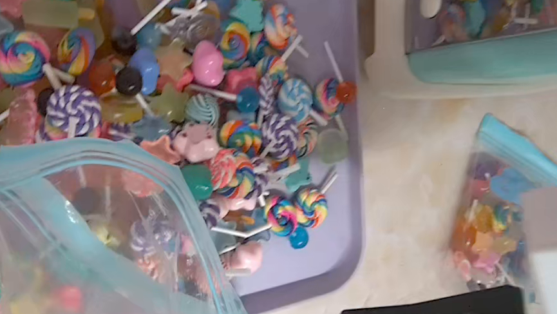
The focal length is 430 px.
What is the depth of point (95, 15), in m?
0.23
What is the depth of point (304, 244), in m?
0.30
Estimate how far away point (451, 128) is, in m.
0.34
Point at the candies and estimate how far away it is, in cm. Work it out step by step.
Position in the image: (22, 72)
Opposite edges: (15, 30), (29, 82)
Span in pixels = sqrt((29 - 15)^2 + (82 - 30)^2) = 54 px
Actual span ≈ 2.5 cm
Distance from the camera = focal length * actual span / span in pixels = 430 * 2.5 / 54 = 19.9 cm
